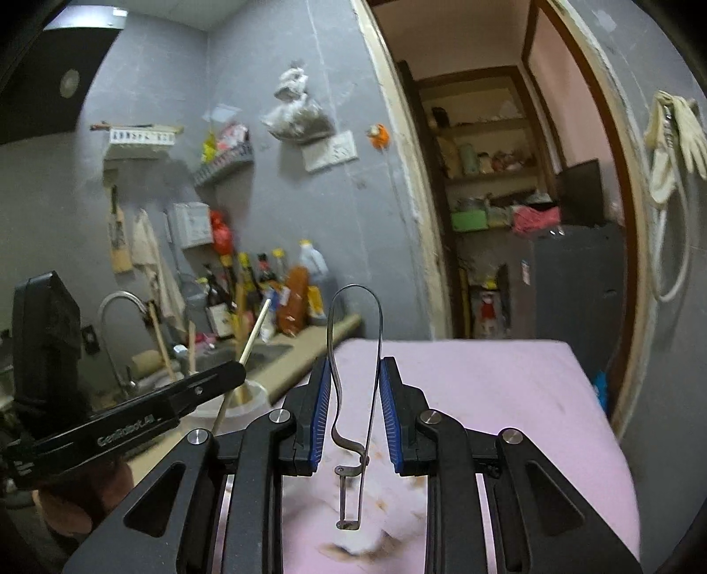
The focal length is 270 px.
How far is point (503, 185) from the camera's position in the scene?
1.604m

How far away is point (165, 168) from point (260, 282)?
0.581 m

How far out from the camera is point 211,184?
918 mm

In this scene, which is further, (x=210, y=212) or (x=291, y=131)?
(x=210, y=212)

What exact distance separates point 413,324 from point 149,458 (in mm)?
729

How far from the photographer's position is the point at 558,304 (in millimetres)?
866

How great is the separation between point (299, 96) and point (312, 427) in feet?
2.846

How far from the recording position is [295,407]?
3.41 inches

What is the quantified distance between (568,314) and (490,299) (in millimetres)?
712

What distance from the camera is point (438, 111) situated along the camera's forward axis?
1.590 meters

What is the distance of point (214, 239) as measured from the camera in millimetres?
896

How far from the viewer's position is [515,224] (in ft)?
4.808

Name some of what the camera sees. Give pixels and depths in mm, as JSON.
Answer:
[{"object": "tabletop", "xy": [508, 389], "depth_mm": 321}]

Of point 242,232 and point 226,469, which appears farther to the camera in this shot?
point 242,232

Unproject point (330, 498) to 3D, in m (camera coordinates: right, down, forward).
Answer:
(-0.021, 0.206, 0.218)

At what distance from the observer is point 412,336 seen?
792 millimetres

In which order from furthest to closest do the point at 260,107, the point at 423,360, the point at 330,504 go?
the point at 260,107
the point at 423,360
the point at 330,504

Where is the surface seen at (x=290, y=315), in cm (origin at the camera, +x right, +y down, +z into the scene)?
(-17.1, 5.8, 76.1)
